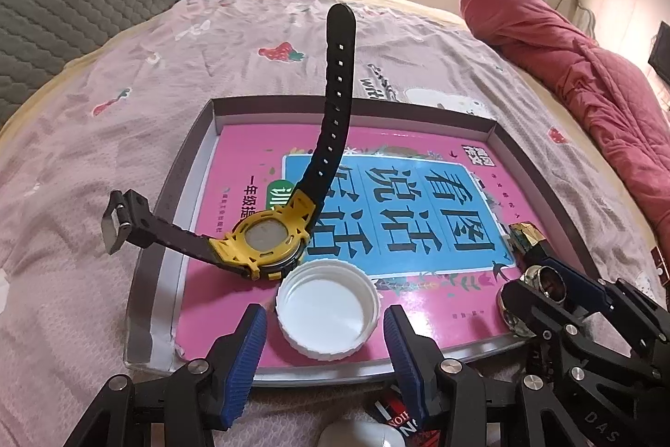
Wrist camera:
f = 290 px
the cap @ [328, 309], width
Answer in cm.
The cap @ [328, 309] is approximately 5.0 cm in width.
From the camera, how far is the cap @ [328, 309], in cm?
The cap @ [328, 309] appears at a camera distance of 13.8 cm.
